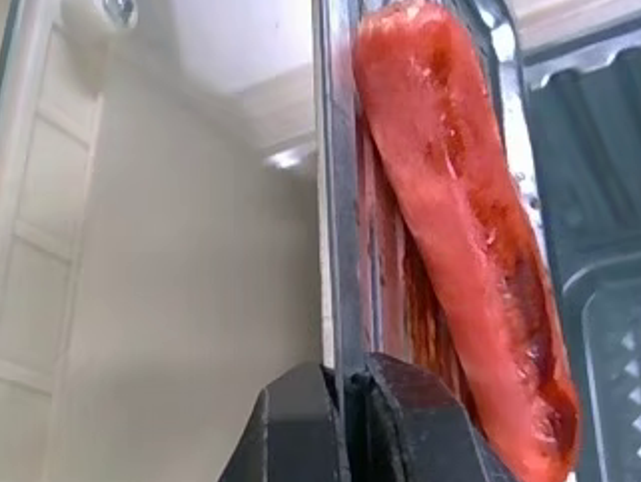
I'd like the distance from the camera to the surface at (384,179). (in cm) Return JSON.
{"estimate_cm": 12.6}

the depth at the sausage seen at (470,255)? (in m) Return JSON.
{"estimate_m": 0.125}

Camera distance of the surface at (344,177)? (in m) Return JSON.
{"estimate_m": 0.112}

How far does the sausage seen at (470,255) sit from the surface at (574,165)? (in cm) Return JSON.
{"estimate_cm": 22.5}

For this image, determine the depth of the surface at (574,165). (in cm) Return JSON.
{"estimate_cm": 33.2}

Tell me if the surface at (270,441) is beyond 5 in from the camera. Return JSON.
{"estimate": false}

